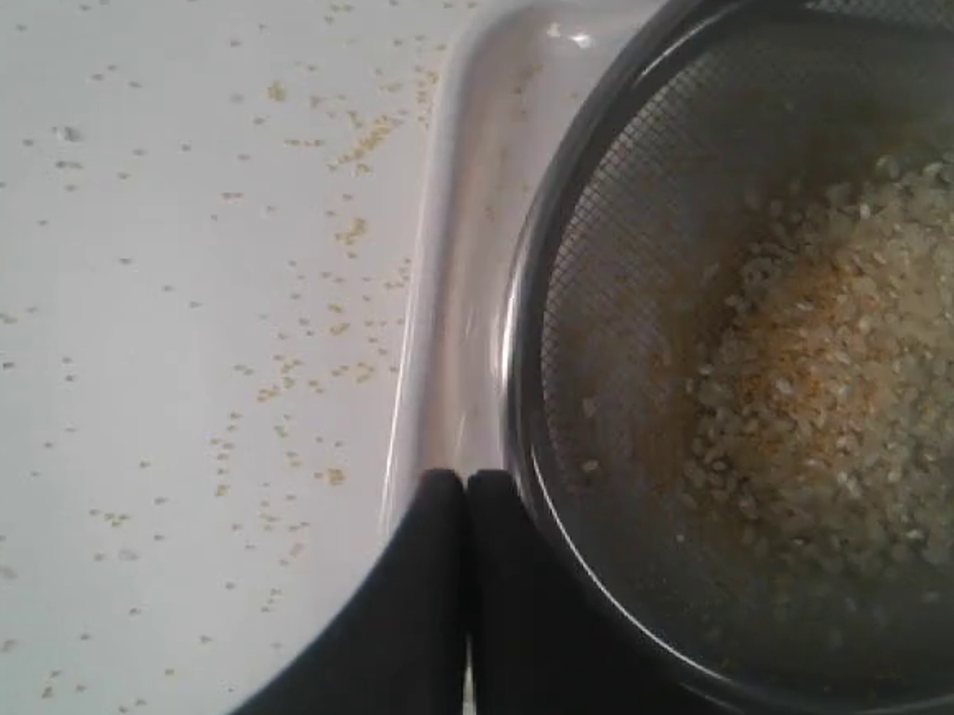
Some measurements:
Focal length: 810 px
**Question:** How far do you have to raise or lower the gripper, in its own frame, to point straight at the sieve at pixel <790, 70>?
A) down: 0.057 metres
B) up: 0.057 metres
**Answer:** B

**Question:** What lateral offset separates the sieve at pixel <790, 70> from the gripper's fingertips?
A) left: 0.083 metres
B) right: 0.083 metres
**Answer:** B

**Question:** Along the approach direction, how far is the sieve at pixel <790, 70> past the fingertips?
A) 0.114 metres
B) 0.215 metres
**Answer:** A

